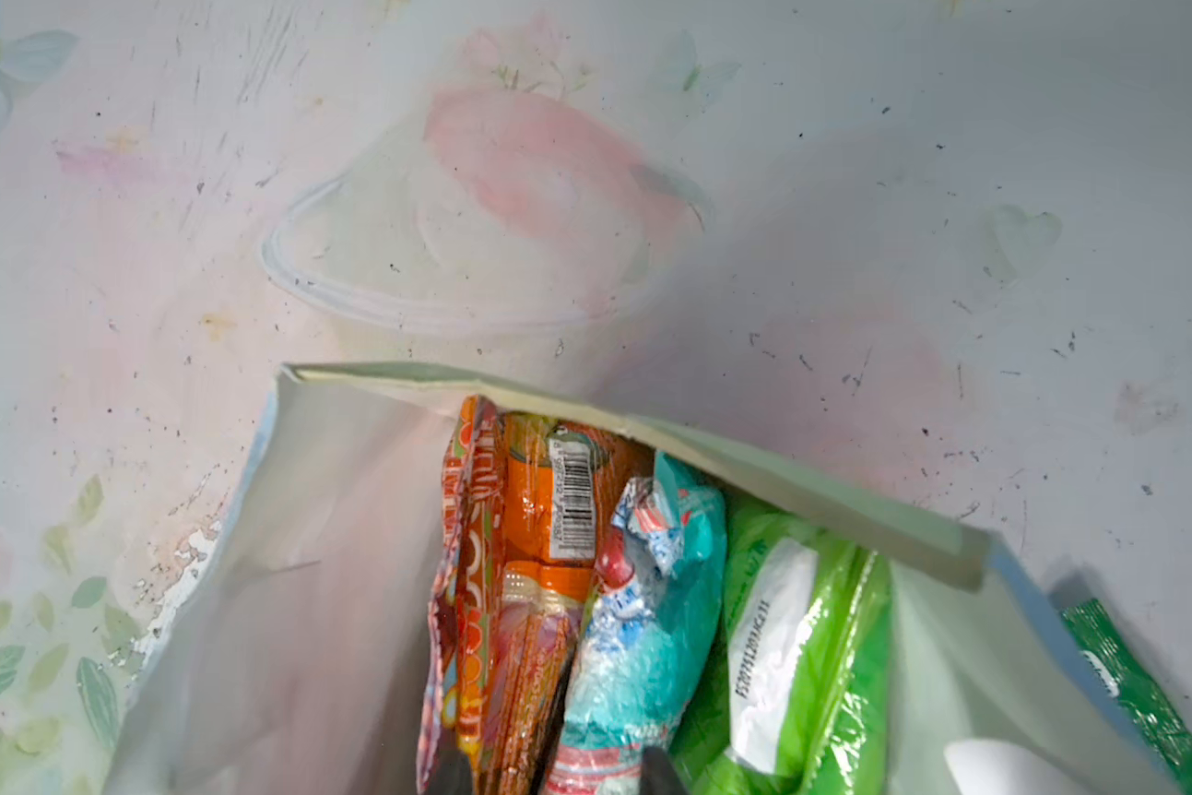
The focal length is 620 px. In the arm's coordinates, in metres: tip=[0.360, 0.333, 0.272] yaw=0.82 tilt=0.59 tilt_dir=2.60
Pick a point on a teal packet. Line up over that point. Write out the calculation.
Teal packet: at (641, 670)
Where the gripper would land: (604, 575)
Offset right in the picture ≈ 0.017 m
Offset up in the picture ≈ -0.002 m
Picture right, in the arm's axes = (cos(yaw), sin(yaw)) = (cos(0.82), sin(0.82)) = (0.682, 0.731)
Picture up, in the arm's axes = (-sin(yaw), cos(yaw)) = (-0.731, 0.682)
Move = offset right × picture right + offset up × picture up = 0.017 × (0.682, 0.731) + (-0.002) × (-0.731, 0.682) = (0.013, 0.011) m
Target = tip + move = (0.360, 0.333) + (0.013, 0.011) = (0.373, 0.344) m
Length of the move = √(0.013² + 0.011²) = 0.017 m
Lined up already (within 0.02 m)? 0.017 < 0.02, so yes
